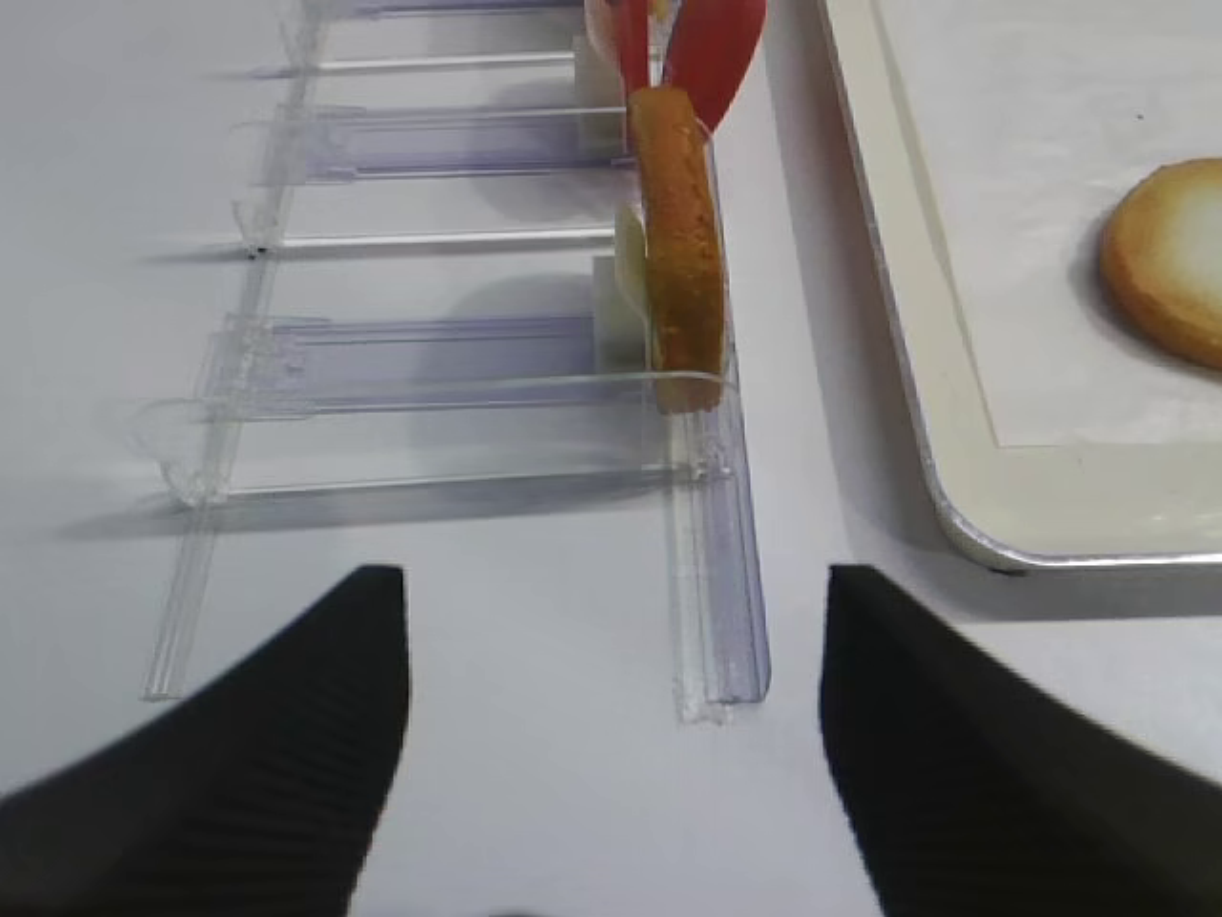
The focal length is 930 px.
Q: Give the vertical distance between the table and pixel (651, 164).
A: about 0.10m
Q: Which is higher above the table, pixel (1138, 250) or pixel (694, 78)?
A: pixel (694, 78)
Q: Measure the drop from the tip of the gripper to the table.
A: about 0.16m
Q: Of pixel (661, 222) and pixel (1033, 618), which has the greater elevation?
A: pixel (661, 222)
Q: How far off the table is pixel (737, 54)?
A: about 0.06m
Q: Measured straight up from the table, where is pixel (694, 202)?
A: about 0.10m
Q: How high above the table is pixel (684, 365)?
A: about 0.06m
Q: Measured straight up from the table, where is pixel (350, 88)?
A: about 0.00m
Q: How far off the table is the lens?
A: about 0.27m
